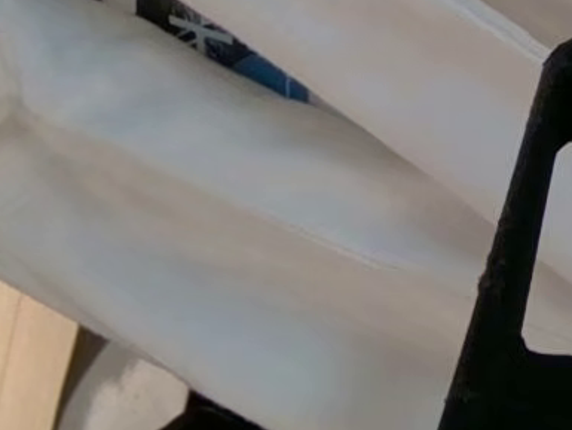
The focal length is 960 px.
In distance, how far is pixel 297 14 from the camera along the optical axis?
0.174 m

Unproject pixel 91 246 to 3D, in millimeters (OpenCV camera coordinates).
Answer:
(-44, 6, 250)

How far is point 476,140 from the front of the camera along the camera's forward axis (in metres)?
0.164

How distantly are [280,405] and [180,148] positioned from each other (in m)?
0.065

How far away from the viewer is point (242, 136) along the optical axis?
0.664 feet

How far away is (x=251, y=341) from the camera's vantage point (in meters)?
0.232

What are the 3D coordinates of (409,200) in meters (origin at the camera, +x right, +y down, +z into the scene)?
(0.024, -0.003, 0.189)

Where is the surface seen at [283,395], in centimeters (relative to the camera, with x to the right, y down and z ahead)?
(0.1, 4.0, 23.1)

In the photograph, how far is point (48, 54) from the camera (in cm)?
21.8

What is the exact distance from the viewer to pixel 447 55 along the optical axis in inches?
6.38

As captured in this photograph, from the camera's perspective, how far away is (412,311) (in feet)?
0.652

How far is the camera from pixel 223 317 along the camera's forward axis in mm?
235

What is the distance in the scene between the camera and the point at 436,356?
20.5cm
